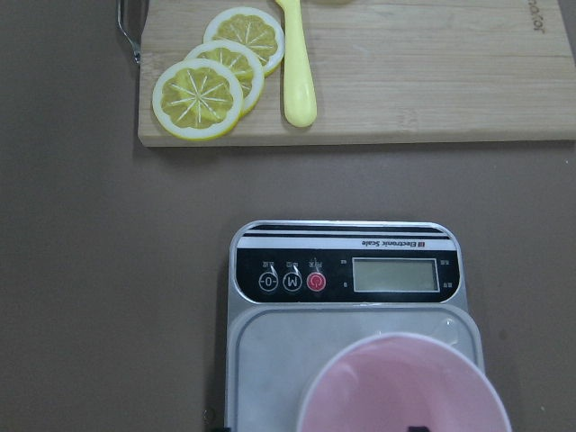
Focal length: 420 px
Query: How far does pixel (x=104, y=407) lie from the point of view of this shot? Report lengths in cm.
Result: 24.3 centimeters
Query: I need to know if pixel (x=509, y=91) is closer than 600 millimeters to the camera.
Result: yes
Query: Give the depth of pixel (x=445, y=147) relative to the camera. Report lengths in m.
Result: 0.311 meters
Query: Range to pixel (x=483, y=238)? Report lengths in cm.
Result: 29.5 centimeters
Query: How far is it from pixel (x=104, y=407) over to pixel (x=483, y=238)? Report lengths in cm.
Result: 26.7 centimeters
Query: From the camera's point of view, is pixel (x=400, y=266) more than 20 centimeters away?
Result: yes
